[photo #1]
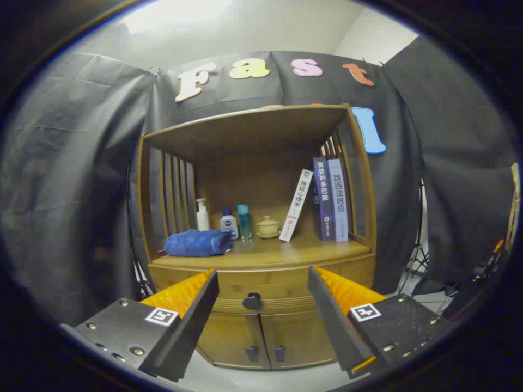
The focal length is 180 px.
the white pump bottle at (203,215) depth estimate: 62.8 cm
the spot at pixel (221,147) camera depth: 55.7 cm
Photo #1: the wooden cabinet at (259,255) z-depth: 41.4 cm
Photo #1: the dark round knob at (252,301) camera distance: 30.7 cm
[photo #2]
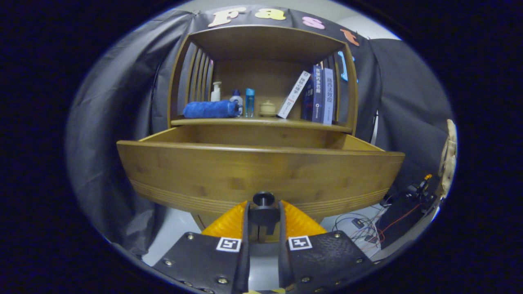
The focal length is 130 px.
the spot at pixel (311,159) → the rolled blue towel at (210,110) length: 33.5 cm
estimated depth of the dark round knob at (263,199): 14.1 cm
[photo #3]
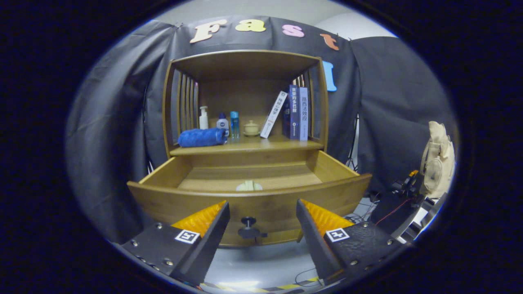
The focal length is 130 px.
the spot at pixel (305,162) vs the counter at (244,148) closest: the counter at (244,148)
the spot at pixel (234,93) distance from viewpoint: 65.6 cm
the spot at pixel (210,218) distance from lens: 9.9 cm
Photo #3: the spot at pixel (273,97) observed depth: 69.4 cm
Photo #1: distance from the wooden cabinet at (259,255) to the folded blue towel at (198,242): 15.9 cm
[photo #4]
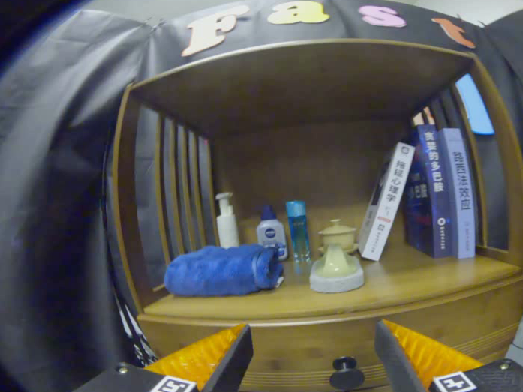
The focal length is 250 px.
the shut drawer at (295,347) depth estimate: 21.9 cm
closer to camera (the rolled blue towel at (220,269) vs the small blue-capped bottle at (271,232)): the rolled blue towel
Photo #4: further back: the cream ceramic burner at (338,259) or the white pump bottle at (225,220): the white pump bottle
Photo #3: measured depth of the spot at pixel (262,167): 54.5 cm
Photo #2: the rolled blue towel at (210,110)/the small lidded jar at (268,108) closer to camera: the rolled blue towel
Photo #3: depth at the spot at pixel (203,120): 59.4 cm
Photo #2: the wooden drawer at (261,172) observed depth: 14.1 cm
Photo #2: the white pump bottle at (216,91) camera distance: 51.4 cm
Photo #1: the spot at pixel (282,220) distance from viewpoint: 68.6 cm
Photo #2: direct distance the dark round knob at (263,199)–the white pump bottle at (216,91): 56.7 cm
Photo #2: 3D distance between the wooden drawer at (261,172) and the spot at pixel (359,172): 13.3 cm
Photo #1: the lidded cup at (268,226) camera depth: 58.3 cm
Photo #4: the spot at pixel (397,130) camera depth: 55.6 cm
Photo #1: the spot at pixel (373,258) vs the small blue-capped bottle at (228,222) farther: the small blue-capped bottle at (228,222)
